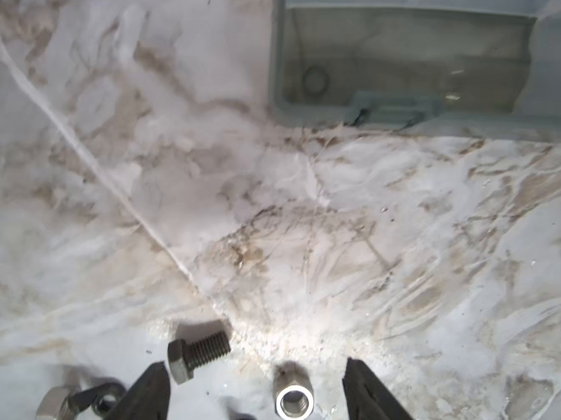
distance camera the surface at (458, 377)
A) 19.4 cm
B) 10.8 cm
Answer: A
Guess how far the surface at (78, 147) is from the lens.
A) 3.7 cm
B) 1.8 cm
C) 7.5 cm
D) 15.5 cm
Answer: D
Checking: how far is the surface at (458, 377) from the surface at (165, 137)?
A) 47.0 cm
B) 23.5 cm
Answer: B
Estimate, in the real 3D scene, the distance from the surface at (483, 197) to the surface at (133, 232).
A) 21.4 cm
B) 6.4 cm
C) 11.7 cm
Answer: A
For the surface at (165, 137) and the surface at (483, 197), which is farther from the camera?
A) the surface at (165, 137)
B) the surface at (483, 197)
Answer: B
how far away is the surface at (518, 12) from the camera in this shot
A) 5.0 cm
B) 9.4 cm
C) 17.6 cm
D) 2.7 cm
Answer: C
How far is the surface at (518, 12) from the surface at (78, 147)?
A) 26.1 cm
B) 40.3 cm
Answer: A
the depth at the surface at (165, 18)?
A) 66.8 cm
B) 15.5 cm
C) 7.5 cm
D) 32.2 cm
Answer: B
